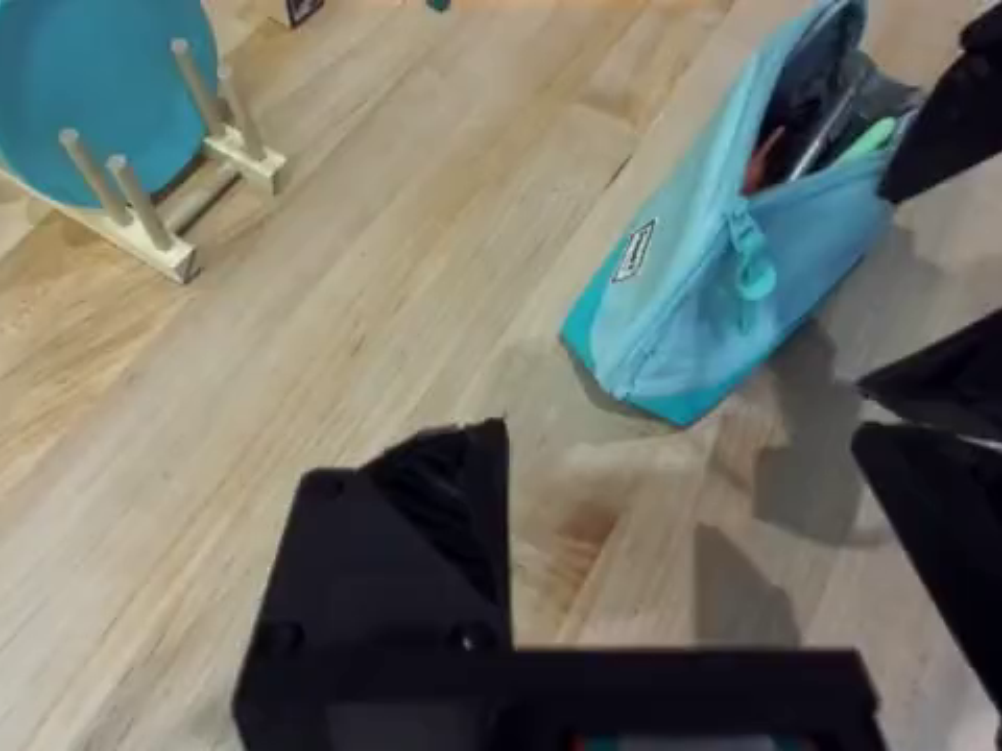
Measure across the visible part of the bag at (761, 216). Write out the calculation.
Physical size ~ 9.2 cm
Edges: (685, 159), (842, 276)
Size in pixels = sqrt((842 - 685)**2 + (276 - 159)**2) = 196 px
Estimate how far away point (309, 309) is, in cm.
37.0
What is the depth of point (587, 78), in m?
0.448
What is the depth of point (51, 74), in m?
0.311
